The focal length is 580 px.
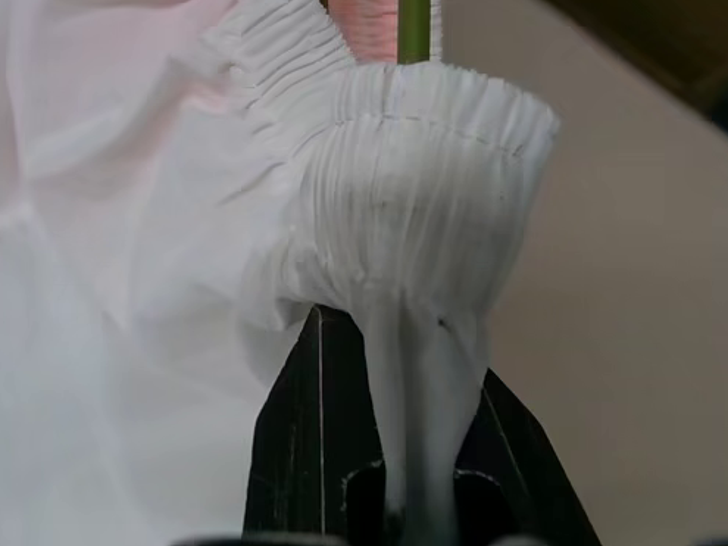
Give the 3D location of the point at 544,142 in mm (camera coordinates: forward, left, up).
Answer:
(68, -21, 15)

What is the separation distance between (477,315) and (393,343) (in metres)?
0.010

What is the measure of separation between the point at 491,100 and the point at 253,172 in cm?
5.9

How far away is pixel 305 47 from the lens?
0.109 m

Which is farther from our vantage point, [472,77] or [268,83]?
[268,83]

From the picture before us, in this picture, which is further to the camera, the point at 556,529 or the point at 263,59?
the point at 263,59

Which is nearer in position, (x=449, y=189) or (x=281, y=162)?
(x=449, y=189)

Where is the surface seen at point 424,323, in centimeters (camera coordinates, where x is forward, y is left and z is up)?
(6.6, -0.7, -0.6)

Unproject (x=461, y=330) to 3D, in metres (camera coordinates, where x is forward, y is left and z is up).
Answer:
(0.067, -0.011, -0.007)

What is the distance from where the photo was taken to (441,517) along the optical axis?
6.2 cm

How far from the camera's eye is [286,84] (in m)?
0.110

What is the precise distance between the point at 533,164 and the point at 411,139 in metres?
0.014

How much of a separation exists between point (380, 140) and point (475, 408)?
33 mm

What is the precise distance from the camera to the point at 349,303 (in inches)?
2.78

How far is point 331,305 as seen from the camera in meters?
0.074

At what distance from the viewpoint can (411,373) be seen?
65mm

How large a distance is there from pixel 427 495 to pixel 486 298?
2.3cm

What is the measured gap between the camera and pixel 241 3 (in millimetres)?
117

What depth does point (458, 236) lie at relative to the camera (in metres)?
0.066

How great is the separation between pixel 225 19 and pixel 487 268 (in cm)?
8.4

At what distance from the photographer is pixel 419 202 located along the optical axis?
0.213 ft
